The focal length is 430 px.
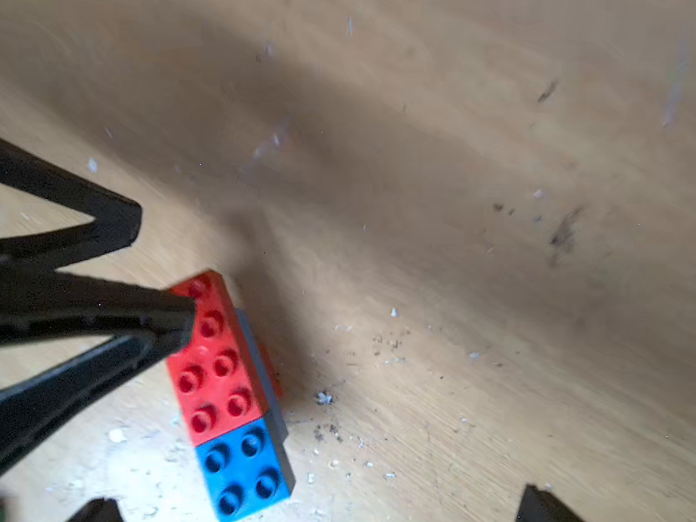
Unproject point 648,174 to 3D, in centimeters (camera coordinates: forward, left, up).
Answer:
(24.6, -15.8, 4.2)

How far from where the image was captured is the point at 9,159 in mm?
116

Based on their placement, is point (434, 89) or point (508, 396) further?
point (434, 89)

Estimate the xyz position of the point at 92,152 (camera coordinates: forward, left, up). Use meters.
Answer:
(0.243, 0.154, 0.060)

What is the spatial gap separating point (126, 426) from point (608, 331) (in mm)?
259

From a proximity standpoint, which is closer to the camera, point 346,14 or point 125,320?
point 125,320

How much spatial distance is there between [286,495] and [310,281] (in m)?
0.10

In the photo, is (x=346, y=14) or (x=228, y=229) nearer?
(x=228, y=229)

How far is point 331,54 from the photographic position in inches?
10.02

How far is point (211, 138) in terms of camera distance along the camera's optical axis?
0.806 feet

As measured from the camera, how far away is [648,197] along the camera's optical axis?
244mm

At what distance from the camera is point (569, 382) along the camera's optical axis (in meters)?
0.23

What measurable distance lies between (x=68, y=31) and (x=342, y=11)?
173 millimetres

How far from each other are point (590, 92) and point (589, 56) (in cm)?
2.0

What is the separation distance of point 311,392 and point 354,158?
4.84 inches

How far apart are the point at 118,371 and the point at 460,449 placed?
0.17 meters

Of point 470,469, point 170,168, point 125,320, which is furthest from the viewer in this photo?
point 170,168

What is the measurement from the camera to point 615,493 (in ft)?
0.72

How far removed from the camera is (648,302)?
234mm

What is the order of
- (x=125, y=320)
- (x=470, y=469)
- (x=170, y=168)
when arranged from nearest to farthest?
(x=125, y=320) < (x=470, y=469) < (x=170, y=168)

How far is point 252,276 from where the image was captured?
233 millimetres

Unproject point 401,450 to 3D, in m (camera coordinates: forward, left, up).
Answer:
(0.220, -0.027, -0.091)

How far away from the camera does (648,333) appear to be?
0.23 m
